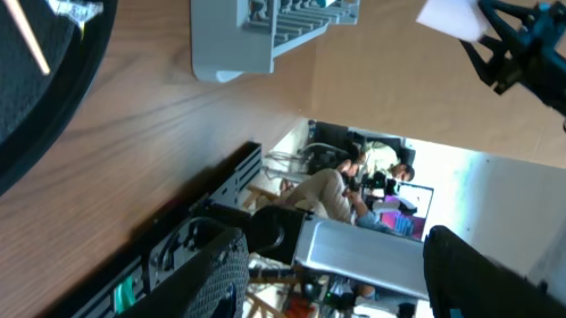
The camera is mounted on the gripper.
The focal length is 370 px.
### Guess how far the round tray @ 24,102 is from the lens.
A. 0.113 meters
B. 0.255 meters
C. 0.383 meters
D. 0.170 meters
B

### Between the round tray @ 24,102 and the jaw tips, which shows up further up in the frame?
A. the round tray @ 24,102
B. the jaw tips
A

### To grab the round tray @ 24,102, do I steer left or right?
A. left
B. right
A

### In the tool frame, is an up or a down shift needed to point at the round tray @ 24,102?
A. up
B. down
B

